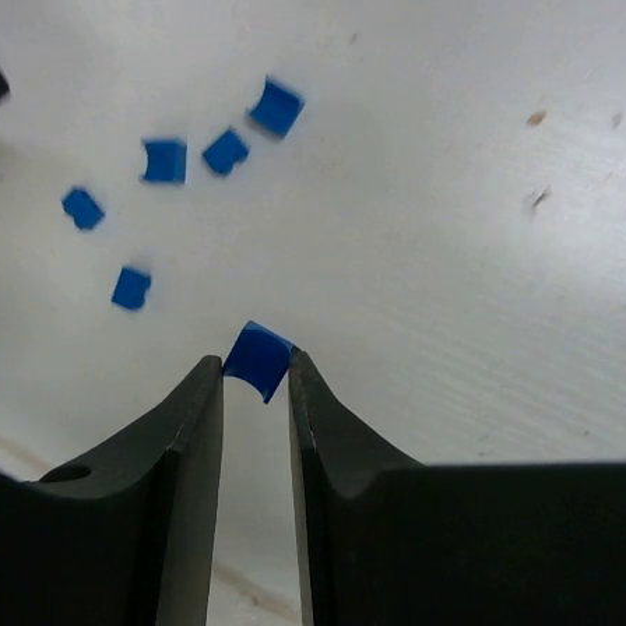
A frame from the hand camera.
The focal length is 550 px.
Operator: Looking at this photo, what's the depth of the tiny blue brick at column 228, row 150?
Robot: about 20.9 centimetres
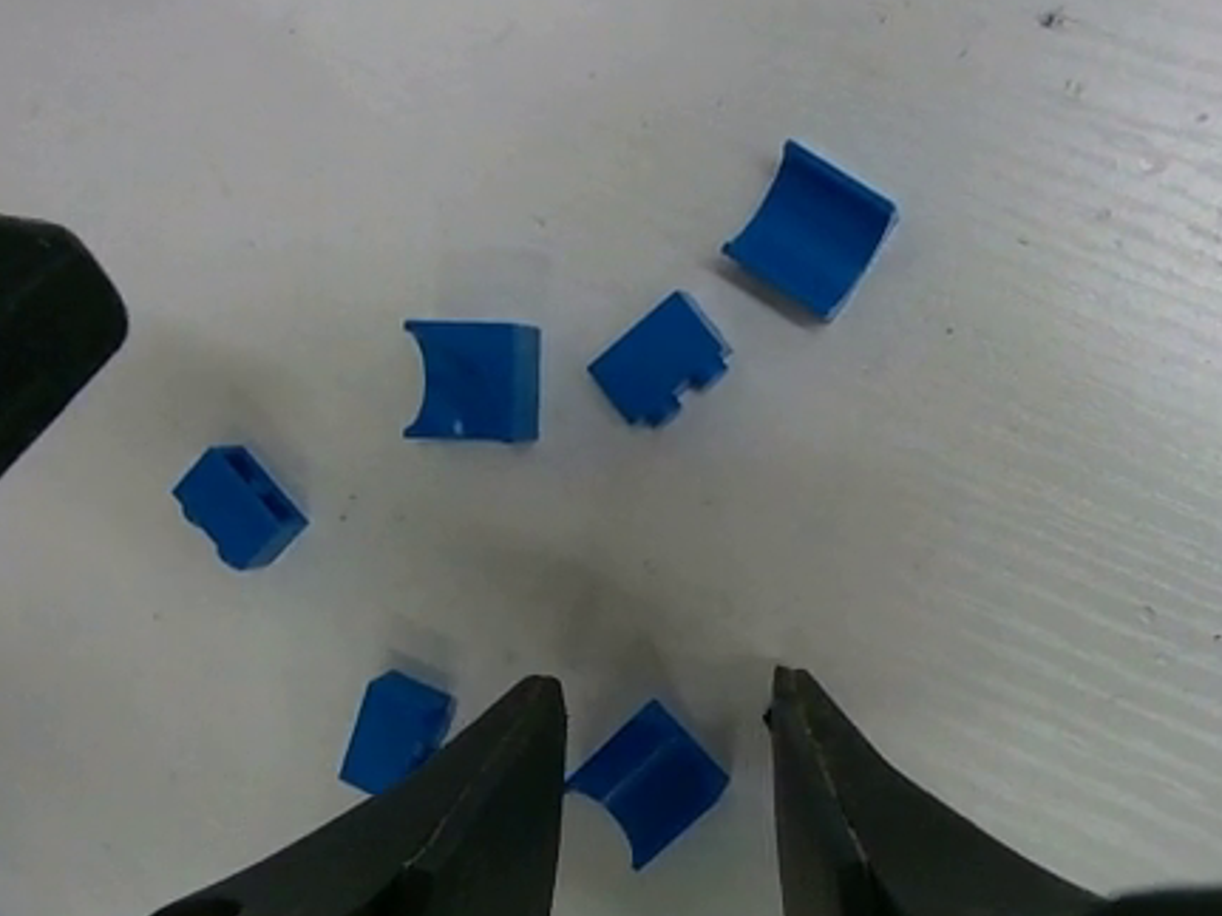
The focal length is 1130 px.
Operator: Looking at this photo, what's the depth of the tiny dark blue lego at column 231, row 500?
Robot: about 16.0 centimetres
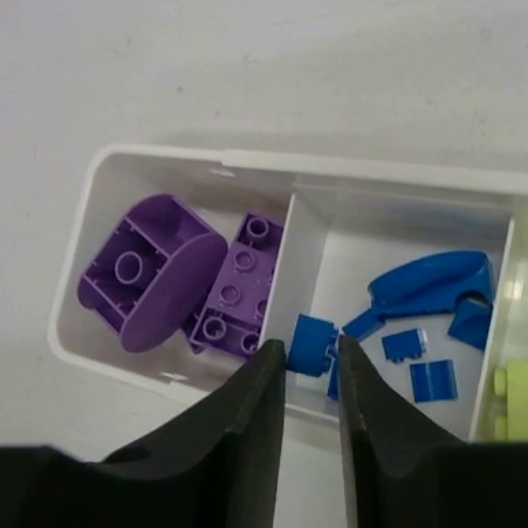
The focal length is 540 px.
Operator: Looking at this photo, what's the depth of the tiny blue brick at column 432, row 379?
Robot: about 21.8 centimetres
